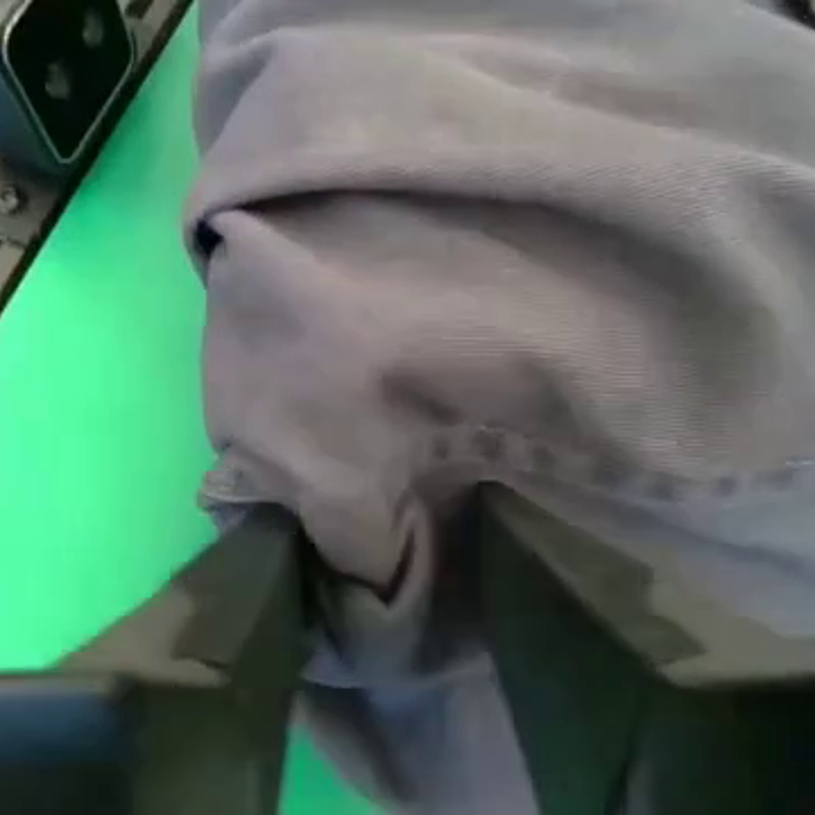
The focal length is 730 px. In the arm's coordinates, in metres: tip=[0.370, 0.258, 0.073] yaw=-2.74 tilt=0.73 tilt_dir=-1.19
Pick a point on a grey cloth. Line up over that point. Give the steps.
Grey cloth: pixel (614, 238)
Going straight down, the gripper lands at: (381, 531)
Offset right in the picture ≈ 0.030 m
Offset up in the picture ≈ 0.036 m
Picture right, in the arm's axes = (cos(yaw), sin(yaw)) = (cos(-2.74), sin(-2.74)) = (-0.920, -0.391)
Picture up, in the arm's axes = (-sin(yaw), cos(yaw)) = (0.391, -0.920)
Move = offset right * picture right + offset up * picture up = 0.030 * (-0.920, -0.391) + 0.036 * (0.391, -0.920) = (-0.014, -0.045) m
New position = tip + move = (0.370, 0.258) + (-0.014, -0.045) = (0.356, 0.213) m
Length of the move = sqrt((-0.014)^2 + (-0.045)^2) = 0.047 m
Lined up before moving (within 0.02 m)? 0.047 >= 0.02, so no
